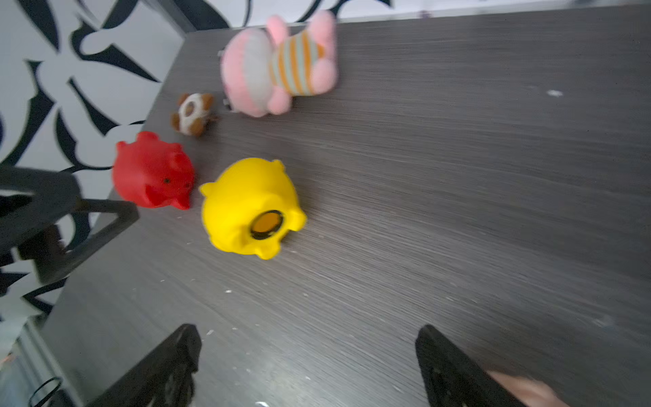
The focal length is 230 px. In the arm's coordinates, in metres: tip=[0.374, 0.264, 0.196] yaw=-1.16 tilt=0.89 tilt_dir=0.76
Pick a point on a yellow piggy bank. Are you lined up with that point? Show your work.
Yellow piggy bank: pixel (252, 211)
Going straight down, the gripper lands at: (380, 311)
Gap right in the image ≈ -0.106 m
Gap up in the image ≈ 0.091 m
Image right, in the arm's axes = (cos(yaw), sin(yaw)) = (cos(-1.16), sin(-1.16)) = (0.399, -0.917)
Image up, in the arm's axes = (-sin(yaw), cos(yaw)) = (0.917, 0.399)
Move = gap right · image right + gap up · image up = -0.106 · (0.399, -0.917) + 0.091 · (0.917, 0.399) = (0.041, 0.134) m
New position = tip + move = (0.374, 0.264) + (0.041, 0.134) = (0.415, 0.398) m
Length of the move = √(0.041² + 0.134²) = 0.140 m
Lined up (within 0.02 m)? 0.140 ≥ 0.02, so no
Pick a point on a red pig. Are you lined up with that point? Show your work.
Red pig: pixel (152, 166)
Going straight down, the gripper lands at: (380, 311)
Gap right in the image ≈ -0.300 m
Gap up in the image ≈ 0.183 m
Image right, in the arm's axes = (cos(yaw), sin(yaw)) = (cos(-1.16), sin(-1.16)) = (0.399, -0.917)
Image up, in the arm's axes = (-sin(yaw), cos(yaw)) = (0.917, 0.399)
Move = gap right · image right + gap up · image up = -0.300 · (0.399, -0.917) + 0.183 · (0.917, 0.399) = (0.048, 0.348) m
New position = tip + move = (0.374, 0.264) + (0.048, 0.348) = (0.422, 0.612) m
Length of the move = √(0.048² + 0.348²) = 0.351 m
Lined up (within 0.02 m)? 0.351 ≥ 0.02, so no
